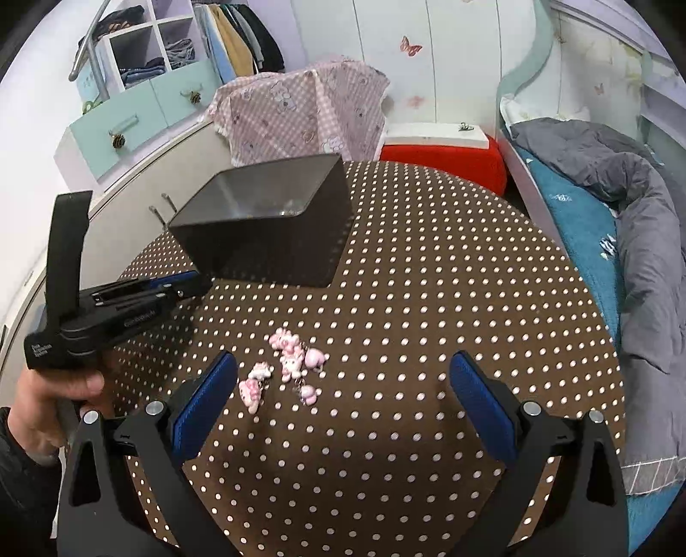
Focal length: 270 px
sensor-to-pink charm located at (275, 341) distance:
0.168 meters.
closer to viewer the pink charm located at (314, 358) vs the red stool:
The pink charm.
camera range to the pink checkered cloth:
0.773 meters.
